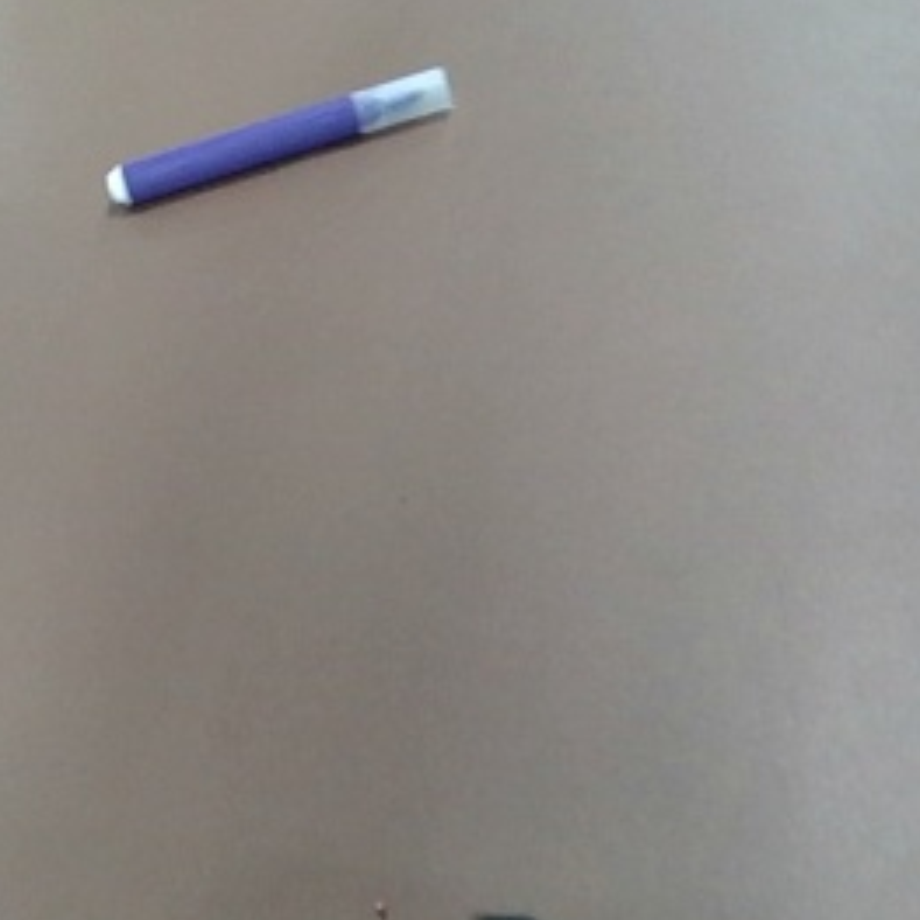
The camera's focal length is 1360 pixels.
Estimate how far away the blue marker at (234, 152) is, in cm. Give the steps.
Actual size ≈ 13.2 cm
Edge pixels: (111, 189), (449, 88)
Apparent size = √((449 − 111)² + (189 − 88)²) = 353 px
Depth = focal length × actual size ÷ apparent size = 1360 × 13.2 ÷ 353 = 50.9 cm
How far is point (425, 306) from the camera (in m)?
0.448
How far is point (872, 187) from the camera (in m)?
0.437
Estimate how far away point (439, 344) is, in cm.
43.6
